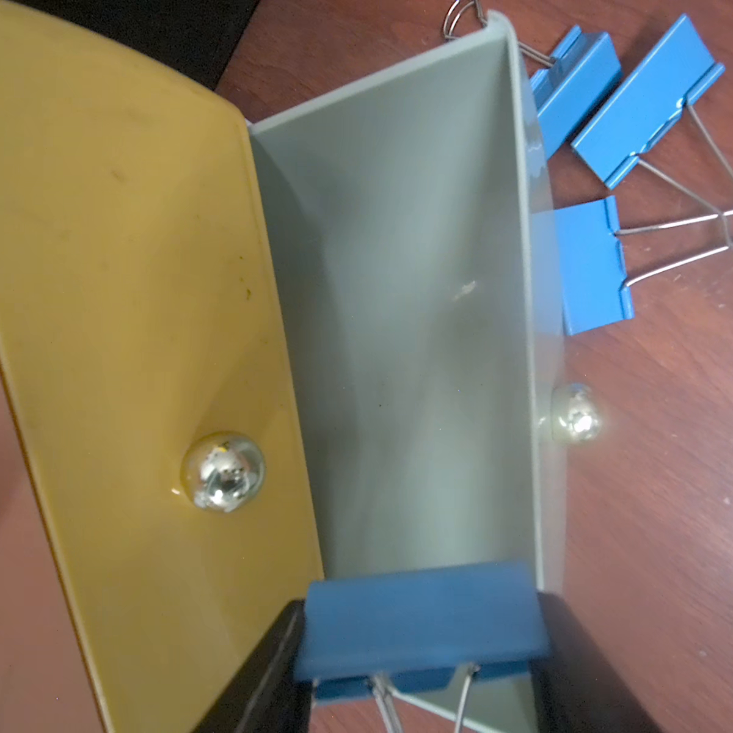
(1) Would you mind estimating how wide the blue binder clip at pixel [672, 77] is?
[a] 8.5 centimetres
[b] 1.4 centimetres
[c] 2.6 centimetres
[d] 4.7 centimetres
Solution: c
